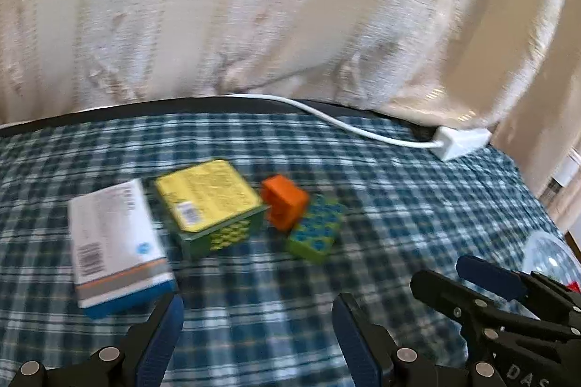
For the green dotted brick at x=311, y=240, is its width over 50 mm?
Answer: no
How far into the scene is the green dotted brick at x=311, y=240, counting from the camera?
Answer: 212 mm
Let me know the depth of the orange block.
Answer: 213 mm
